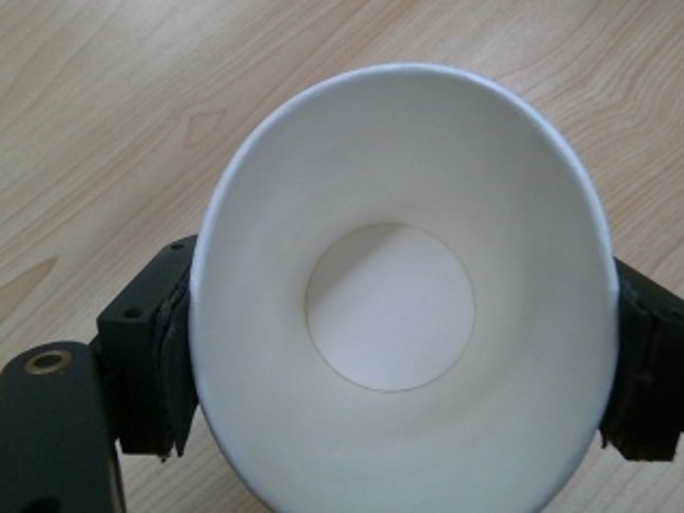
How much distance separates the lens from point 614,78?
0.187 m

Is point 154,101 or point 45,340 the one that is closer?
point 45,340

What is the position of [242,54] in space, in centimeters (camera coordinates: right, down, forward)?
(-4.1, -8.2, 18.7)

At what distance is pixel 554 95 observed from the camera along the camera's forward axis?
184 mm

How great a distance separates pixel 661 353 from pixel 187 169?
15.7cm

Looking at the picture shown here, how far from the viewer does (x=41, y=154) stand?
0.176m

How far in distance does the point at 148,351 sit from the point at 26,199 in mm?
142

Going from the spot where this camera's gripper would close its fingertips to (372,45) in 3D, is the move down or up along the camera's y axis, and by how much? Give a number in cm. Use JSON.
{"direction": "up", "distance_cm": 9.3}

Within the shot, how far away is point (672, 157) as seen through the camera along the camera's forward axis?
0.179m

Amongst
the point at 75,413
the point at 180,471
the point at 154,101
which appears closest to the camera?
the point at 75,413

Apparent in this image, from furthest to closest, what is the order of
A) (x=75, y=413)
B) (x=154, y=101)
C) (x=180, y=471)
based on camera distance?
(x=154, y=101) → (x=180, y=471) → (x=75, y=413)

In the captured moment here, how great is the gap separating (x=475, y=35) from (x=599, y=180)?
0.251 feet

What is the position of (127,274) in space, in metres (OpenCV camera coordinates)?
(-0.077, 0.007, 0.164)

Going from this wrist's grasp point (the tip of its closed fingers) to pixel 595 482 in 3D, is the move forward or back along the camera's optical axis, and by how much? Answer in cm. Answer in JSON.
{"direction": "forward", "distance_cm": 3.7}

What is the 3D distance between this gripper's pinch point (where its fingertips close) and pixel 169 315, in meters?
0.053

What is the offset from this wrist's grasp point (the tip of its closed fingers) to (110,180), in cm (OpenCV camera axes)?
(-9.5, -3.6, 6.0)

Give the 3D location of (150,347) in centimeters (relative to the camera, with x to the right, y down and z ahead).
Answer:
(-2.8, 1.3, 6.7)

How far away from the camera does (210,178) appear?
0.174 metres

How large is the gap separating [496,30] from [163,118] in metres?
0.139

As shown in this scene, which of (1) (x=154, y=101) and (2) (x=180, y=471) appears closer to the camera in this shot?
(2) (x=180, y=471)

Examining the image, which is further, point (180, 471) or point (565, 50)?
point (565, 50)

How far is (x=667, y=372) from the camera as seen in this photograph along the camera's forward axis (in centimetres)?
7.0

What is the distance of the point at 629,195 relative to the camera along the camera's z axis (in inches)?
6.88

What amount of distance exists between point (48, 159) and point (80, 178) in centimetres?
1.6

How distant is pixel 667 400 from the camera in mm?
72

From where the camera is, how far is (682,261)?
0.169m

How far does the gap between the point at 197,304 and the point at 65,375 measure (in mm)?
22
